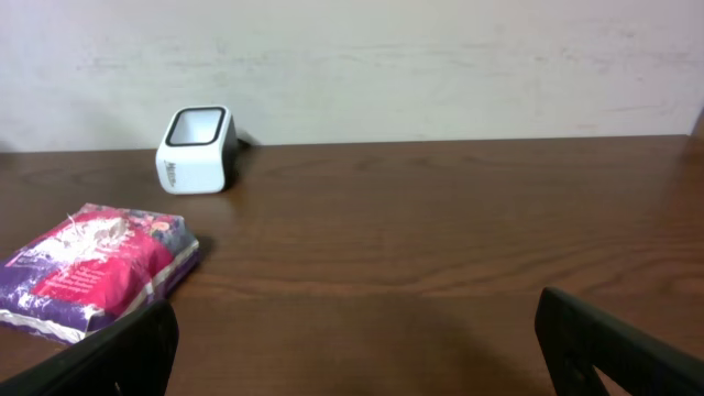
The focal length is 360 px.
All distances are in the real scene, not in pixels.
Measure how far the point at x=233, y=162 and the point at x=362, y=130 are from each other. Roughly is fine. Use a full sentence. The distance separating the point at x=233, y=162 and the point at x=362, y=130 is roughly 21 centimeters.
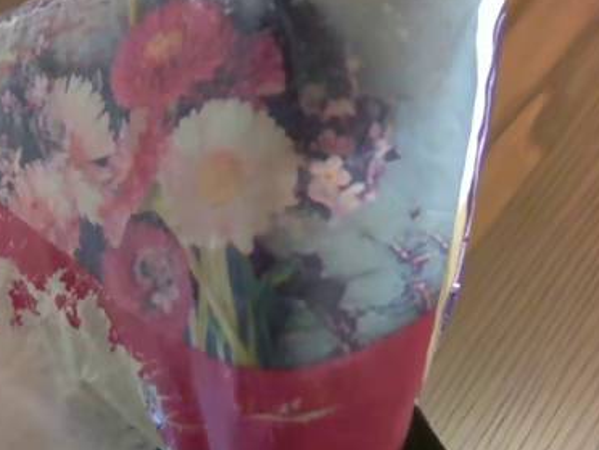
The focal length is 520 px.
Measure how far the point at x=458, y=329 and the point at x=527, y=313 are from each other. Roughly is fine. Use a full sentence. The distance separating the point at x=458, y=329 and the point at x=527, y=313 is roughly 3 centimeters.
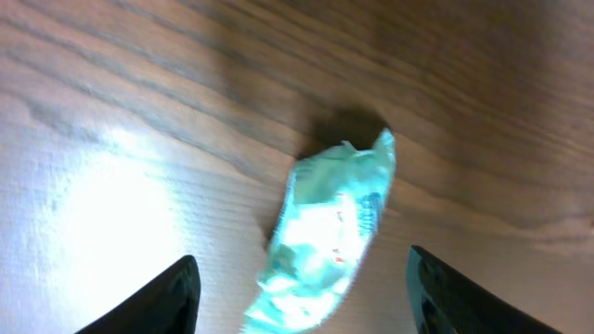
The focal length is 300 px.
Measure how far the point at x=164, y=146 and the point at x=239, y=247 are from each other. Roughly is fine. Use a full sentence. The distance separating the point at x=164, y=146 and the point at x=239, y=247 is roughly 7 centimeters.
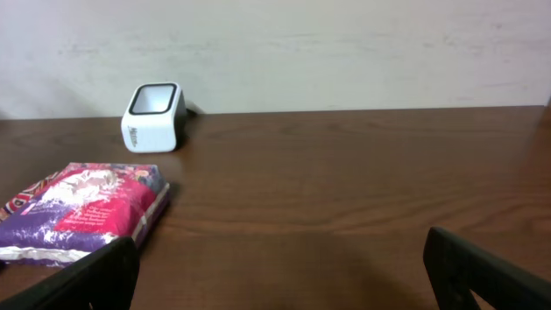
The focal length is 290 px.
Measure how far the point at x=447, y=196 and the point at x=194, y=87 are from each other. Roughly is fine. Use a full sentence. The distance separating the point at x=447, y=196 and the point at x=194, y=87 is roughly 48 centimeters.
